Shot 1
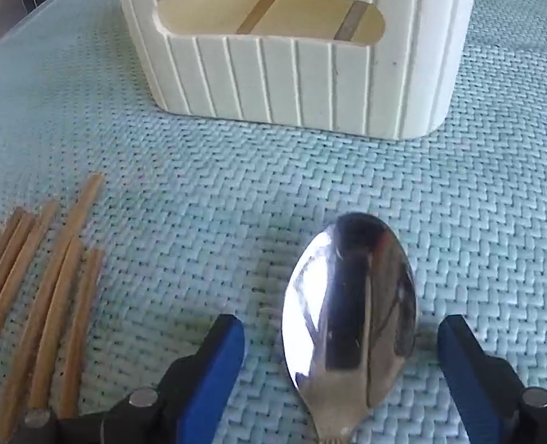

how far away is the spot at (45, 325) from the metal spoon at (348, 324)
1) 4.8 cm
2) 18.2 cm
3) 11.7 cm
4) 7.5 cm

3

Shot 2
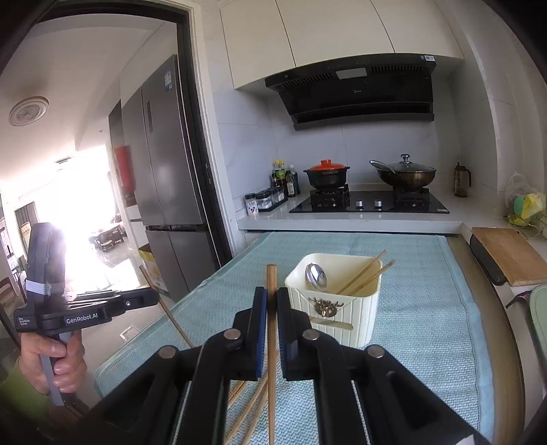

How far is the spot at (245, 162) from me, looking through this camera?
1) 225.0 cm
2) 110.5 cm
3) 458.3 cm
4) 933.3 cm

2

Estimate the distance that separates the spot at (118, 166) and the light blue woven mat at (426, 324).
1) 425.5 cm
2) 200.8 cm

2

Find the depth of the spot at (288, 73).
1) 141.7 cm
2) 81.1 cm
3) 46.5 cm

2

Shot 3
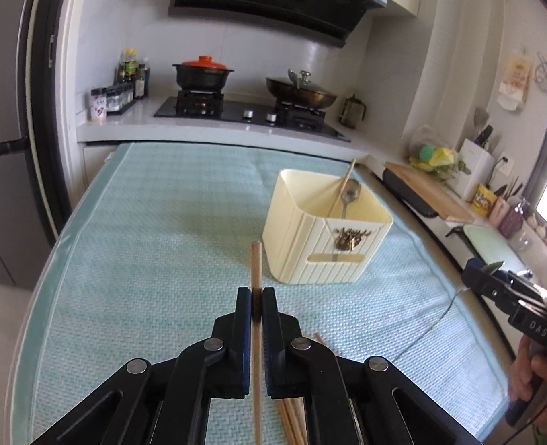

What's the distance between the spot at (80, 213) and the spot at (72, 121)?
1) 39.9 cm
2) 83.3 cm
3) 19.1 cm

1

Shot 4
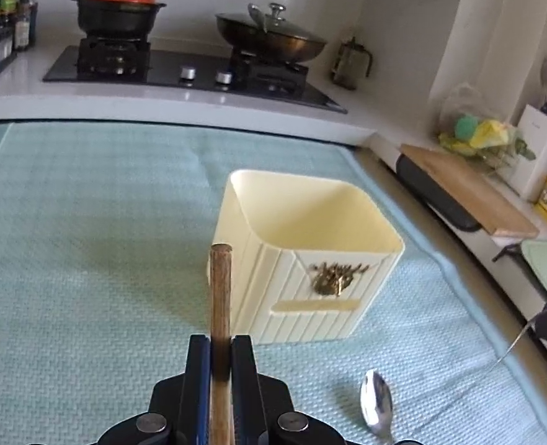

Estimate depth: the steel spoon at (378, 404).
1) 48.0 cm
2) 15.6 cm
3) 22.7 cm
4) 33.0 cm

4

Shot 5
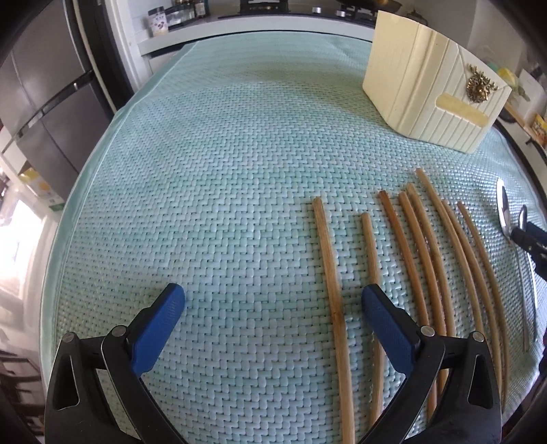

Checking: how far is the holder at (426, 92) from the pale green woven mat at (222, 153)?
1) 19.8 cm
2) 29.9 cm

1

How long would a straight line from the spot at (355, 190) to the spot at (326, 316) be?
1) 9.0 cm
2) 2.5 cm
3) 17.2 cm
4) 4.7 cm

1

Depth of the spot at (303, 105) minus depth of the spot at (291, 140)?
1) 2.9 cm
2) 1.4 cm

1

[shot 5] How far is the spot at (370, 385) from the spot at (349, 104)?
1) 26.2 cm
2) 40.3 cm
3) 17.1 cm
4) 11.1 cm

1

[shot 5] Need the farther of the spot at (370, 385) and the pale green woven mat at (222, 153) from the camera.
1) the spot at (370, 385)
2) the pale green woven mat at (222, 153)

2

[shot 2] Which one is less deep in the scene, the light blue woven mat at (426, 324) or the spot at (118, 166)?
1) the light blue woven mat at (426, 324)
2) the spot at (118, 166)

1

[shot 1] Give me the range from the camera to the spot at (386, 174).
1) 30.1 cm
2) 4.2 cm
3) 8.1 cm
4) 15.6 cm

4

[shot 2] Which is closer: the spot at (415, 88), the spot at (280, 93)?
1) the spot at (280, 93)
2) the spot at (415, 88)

2

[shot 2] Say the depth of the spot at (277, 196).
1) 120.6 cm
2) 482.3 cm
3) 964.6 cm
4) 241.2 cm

1

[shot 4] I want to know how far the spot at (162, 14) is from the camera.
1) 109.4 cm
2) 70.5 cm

1

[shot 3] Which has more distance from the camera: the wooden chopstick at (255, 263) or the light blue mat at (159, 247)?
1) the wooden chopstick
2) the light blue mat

2

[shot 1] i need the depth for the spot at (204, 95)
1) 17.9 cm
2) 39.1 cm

1

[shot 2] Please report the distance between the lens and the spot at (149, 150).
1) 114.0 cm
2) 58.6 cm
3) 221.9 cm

1

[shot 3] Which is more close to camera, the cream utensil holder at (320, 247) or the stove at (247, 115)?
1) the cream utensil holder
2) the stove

1

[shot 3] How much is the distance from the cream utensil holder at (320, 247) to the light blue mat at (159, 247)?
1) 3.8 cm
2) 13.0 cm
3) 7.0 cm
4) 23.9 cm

4

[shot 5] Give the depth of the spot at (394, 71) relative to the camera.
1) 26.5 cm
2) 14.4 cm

2

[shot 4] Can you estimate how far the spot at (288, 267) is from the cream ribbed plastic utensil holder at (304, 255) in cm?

1.7 cm

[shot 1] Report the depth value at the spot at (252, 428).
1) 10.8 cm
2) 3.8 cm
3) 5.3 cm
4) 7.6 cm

1

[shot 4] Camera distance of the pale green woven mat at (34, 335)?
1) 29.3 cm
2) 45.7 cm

1

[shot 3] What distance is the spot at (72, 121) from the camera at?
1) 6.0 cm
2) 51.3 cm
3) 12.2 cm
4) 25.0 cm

2

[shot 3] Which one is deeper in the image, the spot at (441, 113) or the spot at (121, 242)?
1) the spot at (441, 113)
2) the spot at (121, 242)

1

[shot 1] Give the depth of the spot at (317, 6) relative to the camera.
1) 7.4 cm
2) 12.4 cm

2

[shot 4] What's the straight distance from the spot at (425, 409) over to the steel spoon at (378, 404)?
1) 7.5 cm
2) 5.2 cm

1

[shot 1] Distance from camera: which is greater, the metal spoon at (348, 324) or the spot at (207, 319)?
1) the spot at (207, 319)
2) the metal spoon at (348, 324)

1

